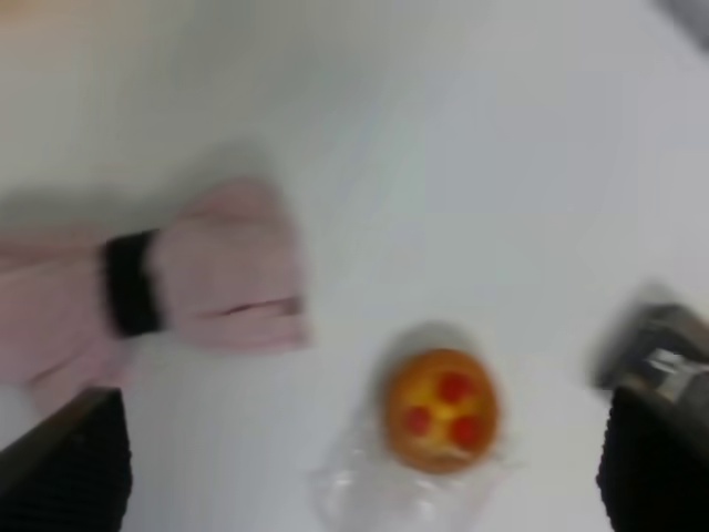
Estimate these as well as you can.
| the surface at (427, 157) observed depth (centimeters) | 41 |
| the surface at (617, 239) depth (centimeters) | 42 |
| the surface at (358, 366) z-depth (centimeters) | 40 |
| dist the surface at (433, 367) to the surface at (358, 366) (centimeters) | 5 |
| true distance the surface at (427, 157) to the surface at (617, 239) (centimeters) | 13 |
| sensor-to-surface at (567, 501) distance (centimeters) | 40 |
